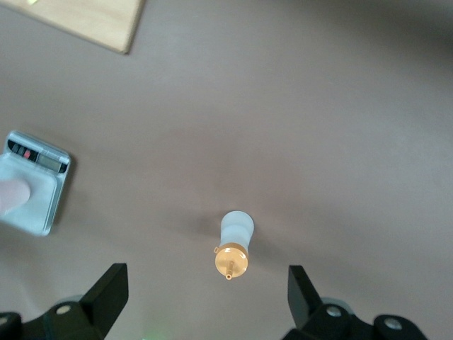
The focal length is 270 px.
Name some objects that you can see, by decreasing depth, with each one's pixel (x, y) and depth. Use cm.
silver digital scale: [44, 166], 58.8 cm
light wooden board: [111, 24], 52.3 cm
white bottle with orange cap: [237, 227], 52.0 cm

